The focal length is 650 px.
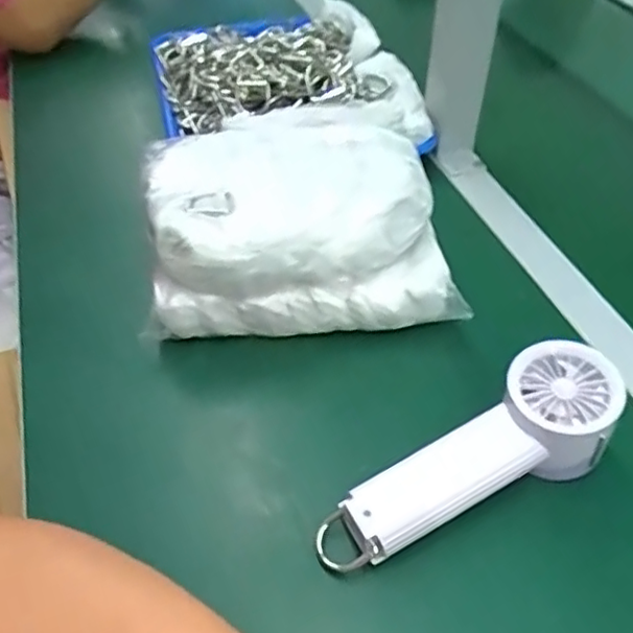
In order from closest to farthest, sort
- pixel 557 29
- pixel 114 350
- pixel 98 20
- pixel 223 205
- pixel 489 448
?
pixel 489 448
pixel 223 205
pixel 114 350
pixel 98 20
pixel 557 29

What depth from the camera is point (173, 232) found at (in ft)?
1.385

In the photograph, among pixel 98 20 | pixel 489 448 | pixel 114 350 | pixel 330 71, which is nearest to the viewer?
pixel 489 448

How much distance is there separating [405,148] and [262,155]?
118 millimetres

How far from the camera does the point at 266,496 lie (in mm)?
398

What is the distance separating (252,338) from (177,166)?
0.145 m

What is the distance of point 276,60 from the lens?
2.148 feet

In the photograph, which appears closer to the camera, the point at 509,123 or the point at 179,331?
the point at 179,331

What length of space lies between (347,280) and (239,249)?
3.22 inches

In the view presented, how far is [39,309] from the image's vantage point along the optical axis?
478mm

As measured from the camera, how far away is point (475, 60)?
56.8cm

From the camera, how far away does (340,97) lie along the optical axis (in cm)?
60.5

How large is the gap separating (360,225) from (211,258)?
102 millimetres

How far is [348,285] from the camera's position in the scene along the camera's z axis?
1.504 ft

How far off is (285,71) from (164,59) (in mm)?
185

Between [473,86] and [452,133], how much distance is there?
45 millimetres

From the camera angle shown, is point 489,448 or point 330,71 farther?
point 330,71

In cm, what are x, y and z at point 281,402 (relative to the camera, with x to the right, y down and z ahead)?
(-2.8, 6.9, 51.8)

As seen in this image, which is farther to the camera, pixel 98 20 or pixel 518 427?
pixel 98 20

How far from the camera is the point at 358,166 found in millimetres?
486

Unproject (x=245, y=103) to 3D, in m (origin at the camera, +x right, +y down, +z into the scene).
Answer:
(-0.068, -0.205, 0.622)

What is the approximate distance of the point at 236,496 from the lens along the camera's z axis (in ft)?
1.329

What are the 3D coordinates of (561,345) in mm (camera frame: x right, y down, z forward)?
(146, 17, 384)
